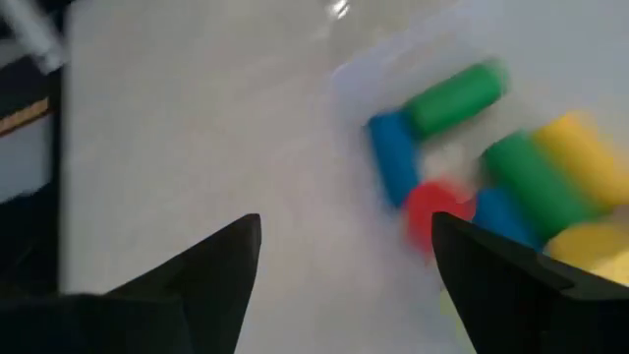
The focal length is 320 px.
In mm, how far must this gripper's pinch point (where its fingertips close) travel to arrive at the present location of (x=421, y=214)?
61

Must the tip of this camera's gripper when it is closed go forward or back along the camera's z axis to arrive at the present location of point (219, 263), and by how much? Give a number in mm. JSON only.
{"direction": "back", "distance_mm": 38}

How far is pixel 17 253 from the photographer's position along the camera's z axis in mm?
297

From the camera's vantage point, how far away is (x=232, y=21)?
1.069 feet

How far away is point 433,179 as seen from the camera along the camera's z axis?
221mm

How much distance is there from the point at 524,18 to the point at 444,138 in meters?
0.117

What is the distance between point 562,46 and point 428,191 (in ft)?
0.577

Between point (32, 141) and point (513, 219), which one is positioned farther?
point (32, 141)

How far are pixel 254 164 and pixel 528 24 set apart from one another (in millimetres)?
239

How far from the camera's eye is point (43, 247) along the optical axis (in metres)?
0.292

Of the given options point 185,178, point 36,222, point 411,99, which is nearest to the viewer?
point 411,99

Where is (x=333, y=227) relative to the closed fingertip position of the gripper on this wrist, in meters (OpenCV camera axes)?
(0.004, 0.018, 0.121)

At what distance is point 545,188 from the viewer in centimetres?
16.9

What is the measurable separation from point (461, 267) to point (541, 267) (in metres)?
0.022

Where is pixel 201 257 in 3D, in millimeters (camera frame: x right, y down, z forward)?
(-25, 18, 71)

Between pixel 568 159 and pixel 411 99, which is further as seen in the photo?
pixel 411 99

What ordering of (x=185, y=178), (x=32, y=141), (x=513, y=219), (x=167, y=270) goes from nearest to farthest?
(x=167, y=270) < (x=513, y=219) < (x=185, y=178) < (x=32, y=141)

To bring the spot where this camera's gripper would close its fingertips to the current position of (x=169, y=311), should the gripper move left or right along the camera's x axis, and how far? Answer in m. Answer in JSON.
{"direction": "left", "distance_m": 0.034}

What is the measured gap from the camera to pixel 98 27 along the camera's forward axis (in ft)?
1.257

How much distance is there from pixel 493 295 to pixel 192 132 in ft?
0.900

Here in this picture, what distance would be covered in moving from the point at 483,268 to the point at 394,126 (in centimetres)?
13.9

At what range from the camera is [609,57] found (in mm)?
219

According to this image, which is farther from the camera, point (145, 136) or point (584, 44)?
point (145, 136)

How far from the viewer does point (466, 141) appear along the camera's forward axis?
0.739ft

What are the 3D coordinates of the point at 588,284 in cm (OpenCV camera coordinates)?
(5.3, 2.1, 6.1)

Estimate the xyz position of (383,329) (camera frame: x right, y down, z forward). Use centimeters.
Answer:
(4.5, 9.6, 20.1)

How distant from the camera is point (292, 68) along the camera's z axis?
28.6 cm
